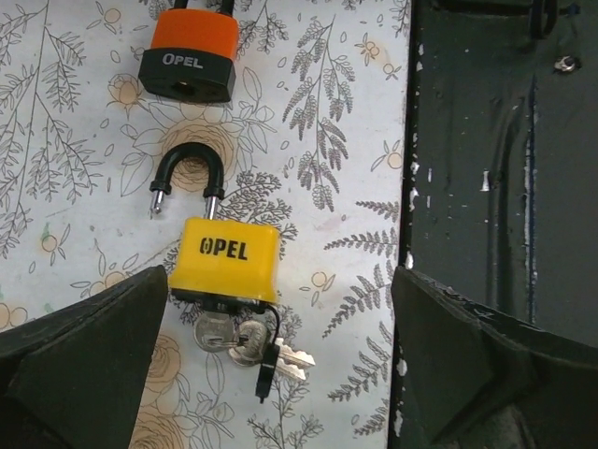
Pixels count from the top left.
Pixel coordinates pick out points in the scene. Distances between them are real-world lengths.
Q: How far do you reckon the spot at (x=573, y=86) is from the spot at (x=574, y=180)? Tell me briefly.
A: Looks like 5.1 centimetres.
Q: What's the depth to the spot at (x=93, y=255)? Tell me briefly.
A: 20.0 centimetres.
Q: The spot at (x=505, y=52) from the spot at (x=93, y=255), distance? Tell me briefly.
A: Best guess: 24.2 centimetres.
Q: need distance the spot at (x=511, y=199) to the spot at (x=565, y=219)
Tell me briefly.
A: Roughly 2.7 centimetres in a straight line.
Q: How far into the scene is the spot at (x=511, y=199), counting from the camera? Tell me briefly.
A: Maybe 20.8 centimetres.
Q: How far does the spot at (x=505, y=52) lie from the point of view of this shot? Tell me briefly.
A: 22.0 centimetres, roughly.
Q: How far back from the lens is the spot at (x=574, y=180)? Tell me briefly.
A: 20.7 centimetres.
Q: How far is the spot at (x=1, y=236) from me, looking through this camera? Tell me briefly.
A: Around 20.1 centimetres.
